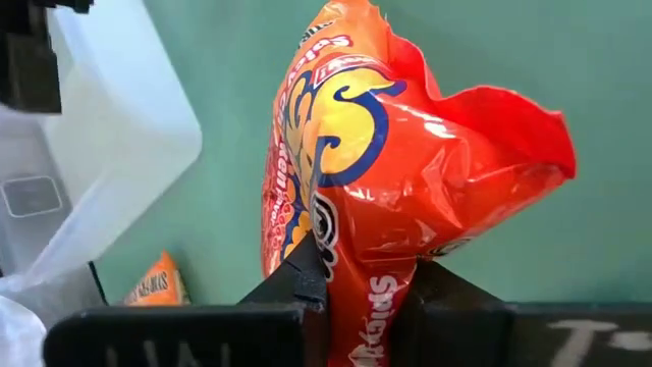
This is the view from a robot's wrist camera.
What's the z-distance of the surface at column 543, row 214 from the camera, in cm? about 12.7 cm
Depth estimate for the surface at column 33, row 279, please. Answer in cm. about 32.9 cm
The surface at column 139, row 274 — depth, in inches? about 12.0 in
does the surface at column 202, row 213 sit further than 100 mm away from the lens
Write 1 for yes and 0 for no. 1
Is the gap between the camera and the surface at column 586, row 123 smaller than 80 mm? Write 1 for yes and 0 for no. 0
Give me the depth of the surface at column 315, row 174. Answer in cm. about 6.6 cm
